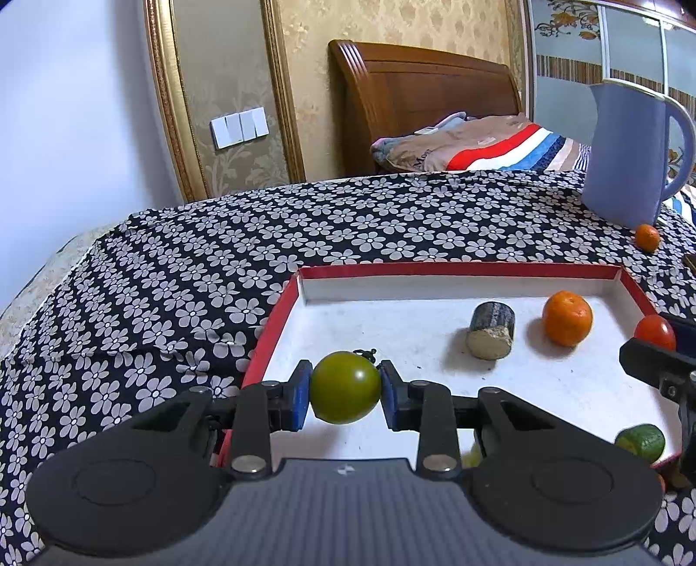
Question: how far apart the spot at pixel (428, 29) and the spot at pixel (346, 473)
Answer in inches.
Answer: 73.5

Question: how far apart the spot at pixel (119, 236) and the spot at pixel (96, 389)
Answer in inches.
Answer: 15.2

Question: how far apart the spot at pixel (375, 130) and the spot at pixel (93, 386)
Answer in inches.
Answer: 44.8

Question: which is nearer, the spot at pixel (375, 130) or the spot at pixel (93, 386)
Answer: spot at pixel (93, 386)

